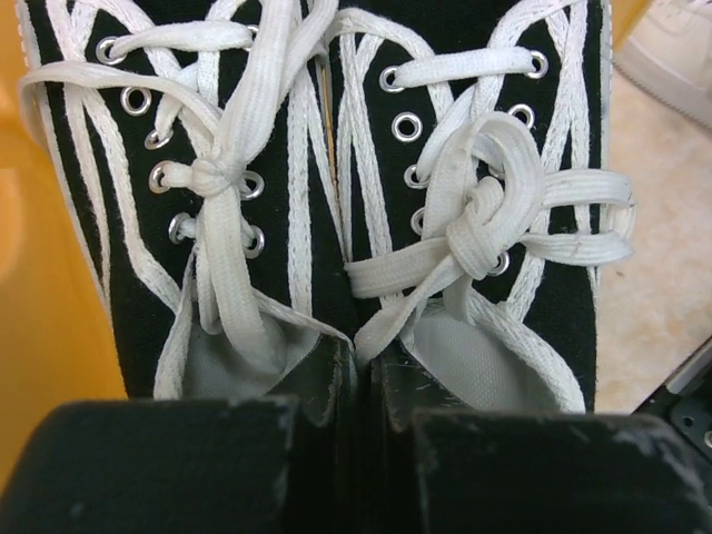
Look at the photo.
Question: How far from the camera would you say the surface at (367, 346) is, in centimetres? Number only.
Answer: 10.6

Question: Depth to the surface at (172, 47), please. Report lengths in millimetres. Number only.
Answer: 112

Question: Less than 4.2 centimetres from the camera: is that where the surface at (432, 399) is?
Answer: no

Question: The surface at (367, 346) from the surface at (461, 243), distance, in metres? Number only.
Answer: 0.034

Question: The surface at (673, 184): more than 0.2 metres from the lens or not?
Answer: yes

